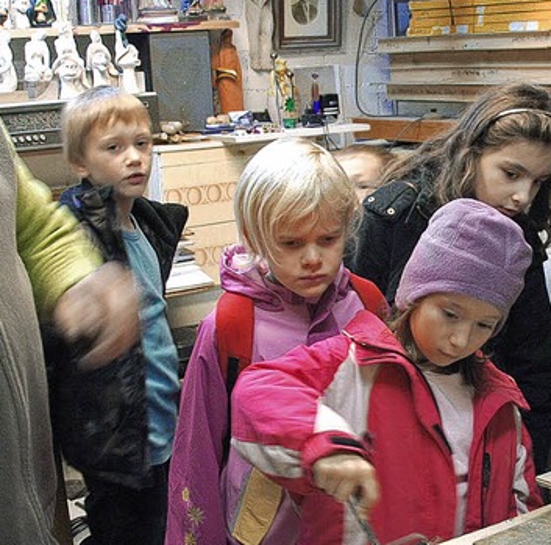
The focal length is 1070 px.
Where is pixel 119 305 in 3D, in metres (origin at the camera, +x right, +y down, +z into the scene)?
(-0.20, 0.04, 1.38)

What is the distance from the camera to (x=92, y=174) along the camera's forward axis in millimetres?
2483

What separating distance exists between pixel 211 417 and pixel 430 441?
446 millimetres

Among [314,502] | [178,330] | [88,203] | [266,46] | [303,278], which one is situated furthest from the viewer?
[266,46]

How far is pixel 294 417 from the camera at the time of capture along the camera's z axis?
4.56 feet

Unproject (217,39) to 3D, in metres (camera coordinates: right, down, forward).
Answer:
(-0.27, -1.08, 4.98)

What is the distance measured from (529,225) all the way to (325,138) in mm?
2982

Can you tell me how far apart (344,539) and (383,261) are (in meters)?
0.90

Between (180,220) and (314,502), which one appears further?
(180,220)

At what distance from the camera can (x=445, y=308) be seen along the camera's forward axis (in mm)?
1565

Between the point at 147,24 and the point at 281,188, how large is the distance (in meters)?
2.98

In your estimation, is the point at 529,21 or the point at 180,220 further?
the point at 529,21

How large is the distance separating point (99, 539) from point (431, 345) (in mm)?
1062

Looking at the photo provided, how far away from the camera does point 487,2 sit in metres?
4.36

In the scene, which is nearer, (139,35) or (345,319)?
(345,319)

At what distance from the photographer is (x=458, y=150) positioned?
7.52ft

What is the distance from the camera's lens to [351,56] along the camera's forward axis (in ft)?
18.3

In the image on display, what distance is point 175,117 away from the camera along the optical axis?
490cm

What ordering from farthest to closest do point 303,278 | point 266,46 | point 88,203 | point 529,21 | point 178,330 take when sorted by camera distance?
point 266,46, point 529,21, point 178,330, point 88,203, point 303,278

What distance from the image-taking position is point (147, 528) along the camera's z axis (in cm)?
229

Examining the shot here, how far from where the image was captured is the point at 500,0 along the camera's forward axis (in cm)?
429

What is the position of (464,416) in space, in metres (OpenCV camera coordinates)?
(0.28, 0.21, 1.58)

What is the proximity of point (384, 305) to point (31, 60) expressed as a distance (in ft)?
8.75
